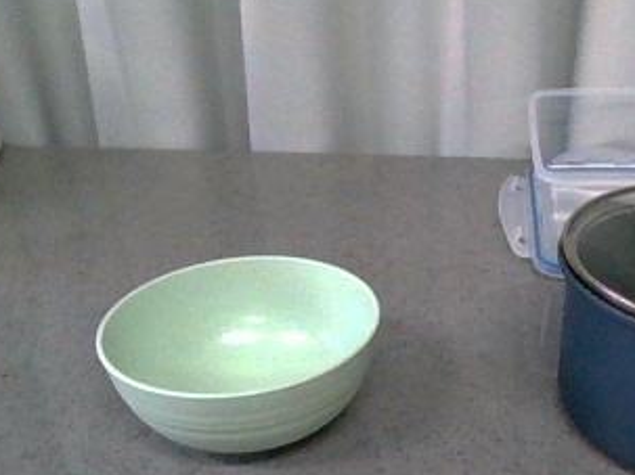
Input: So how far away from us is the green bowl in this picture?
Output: ~18.1in.
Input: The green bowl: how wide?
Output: ~4.8in.
